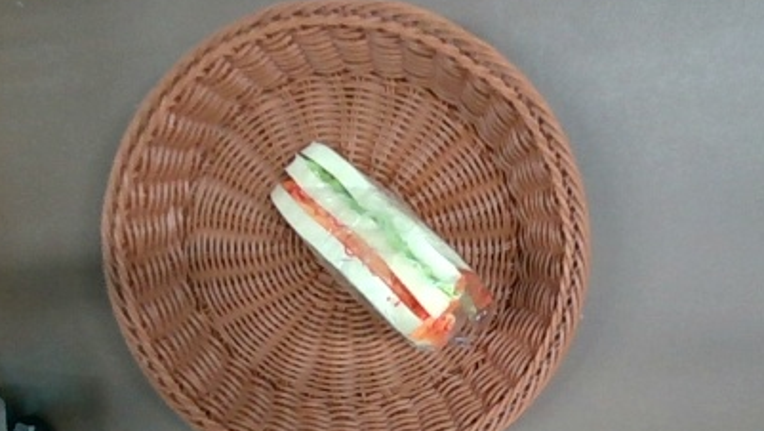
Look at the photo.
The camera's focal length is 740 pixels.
The sandwich at pixel (385,246) width? Tell me briefly. 5.0 centimeters or so.
which one is more distant the basket at pixel (218,290) or the sandwich at pixel (385,246)
Tell me briefly. The basket, by depth.
